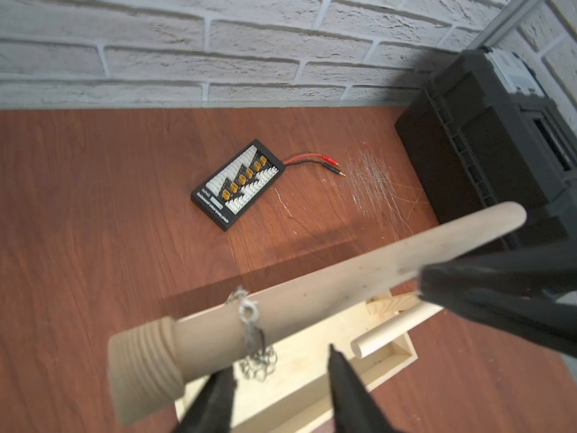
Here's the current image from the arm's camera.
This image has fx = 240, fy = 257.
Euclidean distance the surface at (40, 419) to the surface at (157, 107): 375 mm
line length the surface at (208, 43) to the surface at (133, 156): 191 mm
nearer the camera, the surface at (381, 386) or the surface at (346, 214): the surface at (381, 386)
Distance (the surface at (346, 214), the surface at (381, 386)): 248 mm
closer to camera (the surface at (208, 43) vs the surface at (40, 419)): the surface at (40, 419)
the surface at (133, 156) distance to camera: 340 mm
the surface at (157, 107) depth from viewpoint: 380 mm
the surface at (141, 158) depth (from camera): 342 mm
